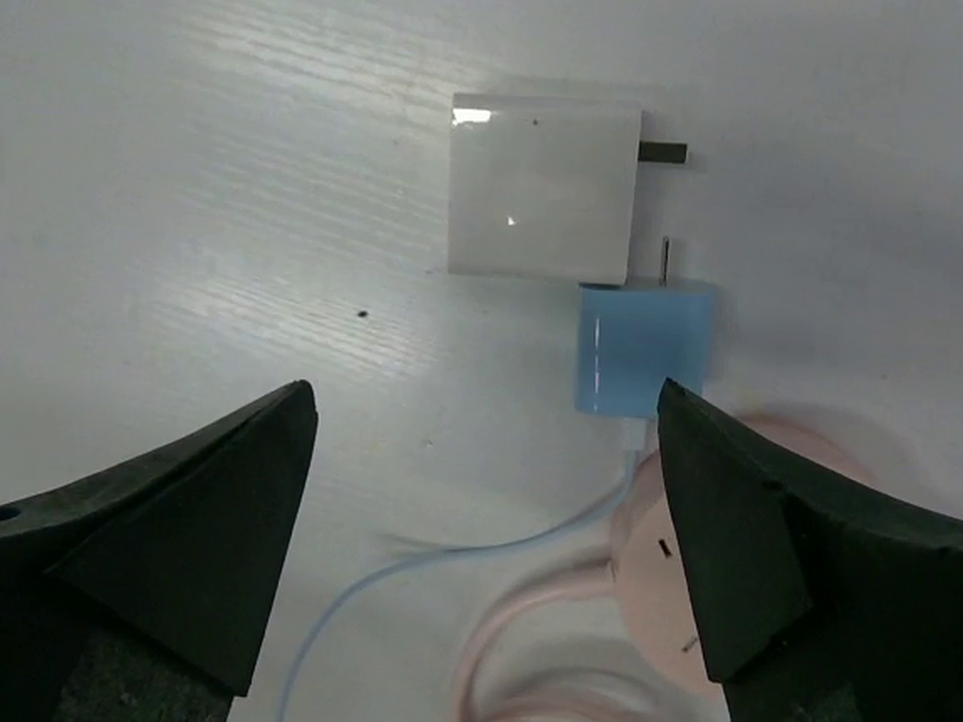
sensor-to-white adapter block seen at 539,167 distance (cm) = 19.6
required jaw opening for the white adapter block seen at 539,167 (cm) = 5.4
